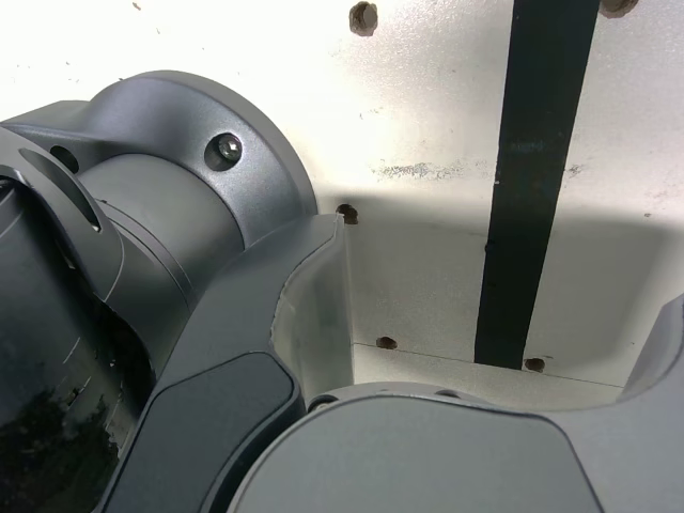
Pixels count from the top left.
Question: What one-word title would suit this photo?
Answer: Robotics

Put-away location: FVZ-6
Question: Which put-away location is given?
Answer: FVZ-6

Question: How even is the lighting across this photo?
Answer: It is uneven, with a very bright, washed-out area at the top left and shadows lower down.

Question: Depth reading at pixel column 593, row 321? Roughly is fine. Say it as you would aloud.
Answer: sixteen centimetres

Question: How far into the scene is the straight black strip at column 531, row 182, counting from the camera? Roughly is fine. Say it as you would aloud.
Answer: thirteen centimetres

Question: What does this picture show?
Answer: Grey robot or gripper parts are seen close up over a pale, scuffed surface with several holes and a black strip running across it.

